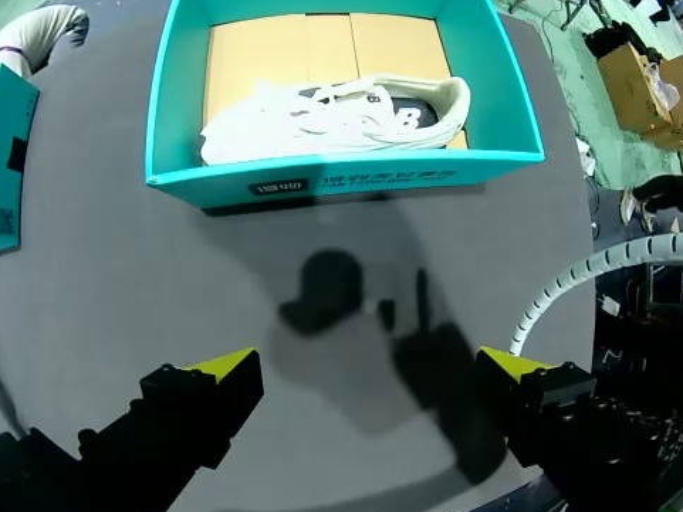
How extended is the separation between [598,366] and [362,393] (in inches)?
75.02

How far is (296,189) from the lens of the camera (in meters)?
0.297

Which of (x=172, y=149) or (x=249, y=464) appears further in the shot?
(x=249, y=464)

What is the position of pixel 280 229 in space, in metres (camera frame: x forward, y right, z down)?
(0.350, -0.072, -0.032)

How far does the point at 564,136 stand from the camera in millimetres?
404

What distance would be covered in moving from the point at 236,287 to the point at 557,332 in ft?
1.650

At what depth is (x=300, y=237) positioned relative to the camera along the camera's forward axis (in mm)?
353

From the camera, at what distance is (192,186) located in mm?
226

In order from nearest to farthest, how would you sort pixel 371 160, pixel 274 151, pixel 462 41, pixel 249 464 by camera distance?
pixel 371 160 → pixel 274 151 → pixel 462 41 → pixel 249 464

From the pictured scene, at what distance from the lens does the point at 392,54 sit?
35.5cm

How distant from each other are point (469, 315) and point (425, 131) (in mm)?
253

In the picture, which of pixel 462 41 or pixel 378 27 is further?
pixel 378 27

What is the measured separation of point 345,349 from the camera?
1.182 feet

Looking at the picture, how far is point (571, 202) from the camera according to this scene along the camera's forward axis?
1.331ft

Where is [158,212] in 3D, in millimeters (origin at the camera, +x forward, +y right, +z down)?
(330, -235, -53)

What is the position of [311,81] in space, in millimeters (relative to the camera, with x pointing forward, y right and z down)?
(344, -43, -226)

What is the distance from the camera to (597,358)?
1.298 meters

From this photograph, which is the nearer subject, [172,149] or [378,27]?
[172,149]

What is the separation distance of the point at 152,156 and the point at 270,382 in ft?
0.942

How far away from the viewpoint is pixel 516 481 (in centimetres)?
39.9

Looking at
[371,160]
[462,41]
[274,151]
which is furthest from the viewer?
[462,41]

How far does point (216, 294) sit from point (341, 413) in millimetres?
220

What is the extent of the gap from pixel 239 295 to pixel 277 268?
0.190 feet
